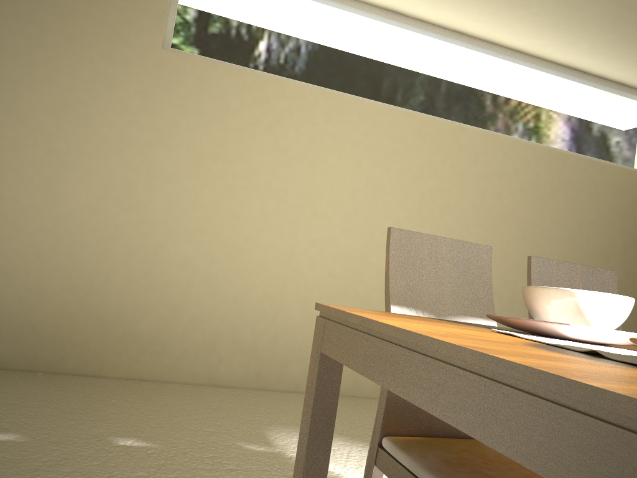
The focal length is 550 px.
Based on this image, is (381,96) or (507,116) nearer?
(381,96)

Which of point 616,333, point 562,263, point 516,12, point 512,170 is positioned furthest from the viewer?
point 512,170

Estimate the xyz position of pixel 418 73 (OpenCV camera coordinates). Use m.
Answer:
(0.80, -1.33, 4.44)

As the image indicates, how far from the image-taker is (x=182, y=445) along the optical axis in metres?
2.50

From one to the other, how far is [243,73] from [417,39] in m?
1.51

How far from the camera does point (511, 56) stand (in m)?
4.70

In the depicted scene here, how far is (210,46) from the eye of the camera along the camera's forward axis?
393 centimetres

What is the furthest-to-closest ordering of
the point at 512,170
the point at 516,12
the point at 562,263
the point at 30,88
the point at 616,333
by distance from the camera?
the point at 512,170, the point at 516,12, the point at 30,88, the point at 562,263, the point at 616,333

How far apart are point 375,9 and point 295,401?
119 inches

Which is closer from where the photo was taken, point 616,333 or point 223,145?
point 616,333

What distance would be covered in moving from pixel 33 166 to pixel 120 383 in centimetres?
146

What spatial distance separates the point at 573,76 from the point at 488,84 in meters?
0.91

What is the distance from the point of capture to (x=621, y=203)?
16.1 feet

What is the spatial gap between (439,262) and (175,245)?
2498 mm

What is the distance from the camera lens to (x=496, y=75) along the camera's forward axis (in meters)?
4.67

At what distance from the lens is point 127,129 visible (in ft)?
11.9

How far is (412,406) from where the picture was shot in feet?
4.76

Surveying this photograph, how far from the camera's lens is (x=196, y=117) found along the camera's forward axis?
3.77m

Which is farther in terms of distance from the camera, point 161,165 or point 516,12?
point 516,12

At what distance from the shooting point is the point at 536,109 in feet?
15.7

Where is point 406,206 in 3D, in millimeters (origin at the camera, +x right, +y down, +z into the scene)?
(680, -252, 4259)

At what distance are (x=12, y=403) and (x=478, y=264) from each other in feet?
7.90

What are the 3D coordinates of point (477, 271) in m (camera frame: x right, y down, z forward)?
(0.47, 0.09, 1.63)
